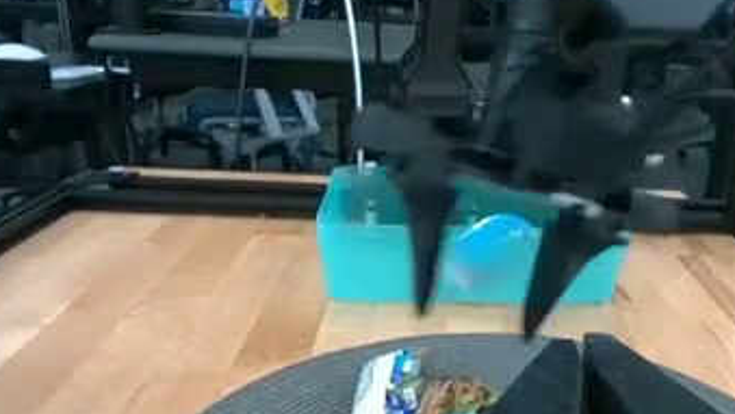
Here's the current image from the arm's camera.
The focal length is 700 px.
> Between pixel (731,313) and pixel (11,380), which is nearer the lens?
Pixel (11,380).
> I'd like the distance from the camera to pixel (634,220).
About 362 mm.
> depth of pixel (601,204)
About 365 mm.
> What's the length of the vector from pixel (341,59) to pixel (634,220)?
About 744 mm.
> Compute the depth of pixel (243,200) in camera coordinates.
About 797 mm.
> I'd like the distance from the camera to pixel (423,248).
About 367 mm.
